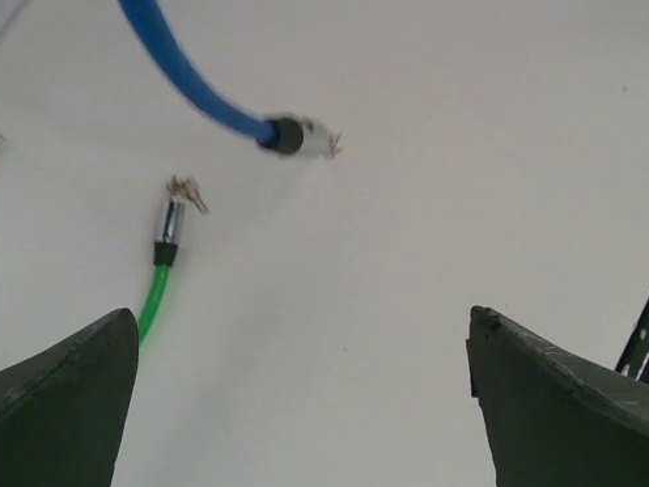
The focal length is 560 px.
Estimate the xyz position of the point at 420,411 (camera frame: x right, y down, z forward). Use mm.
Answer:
(70, 123, 409)

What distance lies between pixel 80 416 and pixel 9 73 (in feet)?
2.074

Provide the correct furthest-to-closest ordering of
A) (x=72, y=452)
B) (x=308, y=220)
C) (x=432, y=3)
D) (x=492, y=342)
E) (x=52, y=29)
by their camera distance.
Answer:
(x=52, y=29) > (x=432, y=3) > (x=308, y=220) > (x=492, y=342) > (x=72, y=452)

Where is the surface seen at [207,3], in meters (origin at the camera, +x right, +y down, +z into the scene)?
(-0.121, -0.248, 0.580)

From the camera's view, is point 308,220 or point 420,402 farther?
point 308,220

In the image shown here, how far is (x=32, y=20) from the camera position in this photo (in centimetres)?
63.6

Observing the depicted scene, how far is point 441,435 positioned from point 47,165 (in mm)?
452

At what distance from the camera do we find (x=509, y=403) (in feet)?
0.386

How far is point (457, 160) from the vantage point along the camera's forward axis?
463mm

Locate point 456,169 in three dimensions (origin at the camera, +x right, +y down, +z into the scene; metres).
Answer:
(0.106, -0.060, 0.461)

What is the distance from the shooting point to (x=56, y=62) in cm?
60.4

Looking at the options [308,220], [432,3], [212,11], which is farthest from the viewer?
[212,11]

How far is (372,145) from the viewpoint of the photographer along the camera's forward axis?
1.590 ft

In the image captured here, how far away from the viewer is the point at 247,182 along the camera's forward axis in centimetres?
50.1

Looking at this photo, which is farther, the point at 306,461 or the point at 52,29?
the point at 52,29

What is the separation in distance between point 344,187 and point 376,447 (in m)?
0.209

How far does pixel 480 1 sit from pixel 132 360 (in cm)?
47.8

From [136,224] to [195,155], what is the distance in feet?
0.276

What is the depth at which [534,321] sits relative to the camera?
411 mm

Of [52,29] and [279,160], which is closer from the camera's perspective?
[279,160]

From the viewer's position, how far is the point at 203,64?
55.5cm

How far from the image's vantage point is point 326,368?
0.434 metres

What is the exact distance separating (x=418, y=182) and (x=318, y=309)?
0.132 m
